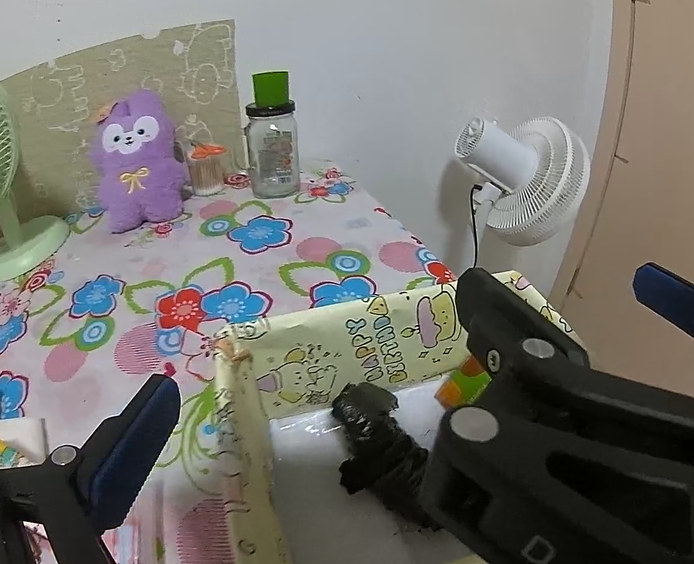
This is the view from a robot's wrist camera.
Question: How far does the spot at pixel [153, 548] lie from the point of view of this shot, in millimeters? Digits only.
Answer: 163

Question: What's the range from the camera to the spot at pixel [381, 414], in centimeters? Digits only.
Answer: 19.9

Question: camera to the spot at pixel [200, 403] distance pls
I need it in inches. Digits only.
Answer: 10.2

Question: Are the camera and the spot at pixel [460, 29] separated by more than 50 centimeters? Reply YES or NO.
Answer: YES.

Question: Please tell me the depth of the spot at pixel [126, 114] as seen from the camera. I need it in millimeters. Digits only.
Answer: 458

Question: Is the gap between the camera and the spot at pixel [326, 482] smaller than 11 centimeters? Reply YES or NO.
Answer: NO.

